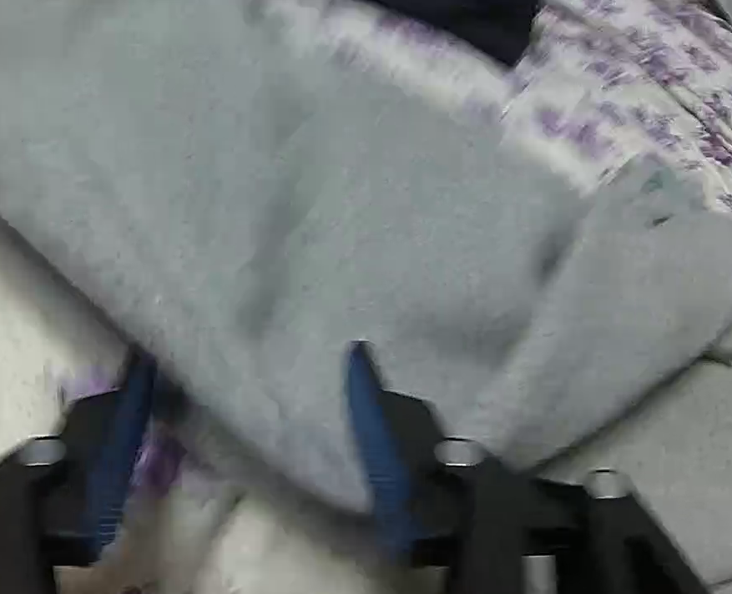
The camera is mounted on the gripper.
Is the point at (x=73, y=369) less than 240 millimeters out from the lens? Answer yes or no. yes
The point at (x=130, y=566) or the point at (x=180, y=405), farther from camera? the point at (x=180, y=405)
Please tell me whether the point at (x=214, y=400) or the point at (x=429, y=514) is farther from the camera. the point at (x=214, y=400)
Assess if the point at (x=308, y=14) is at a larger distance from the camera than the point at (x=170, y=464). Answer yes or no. yes
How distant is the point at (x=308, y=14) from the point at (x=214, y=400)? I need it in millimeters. 355 millimeters
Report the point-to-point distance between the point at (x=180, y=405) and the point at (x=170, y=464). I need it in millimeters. 17 millimeters
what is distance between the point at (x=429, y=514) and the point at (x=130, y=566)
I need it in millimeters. 84 millimeters
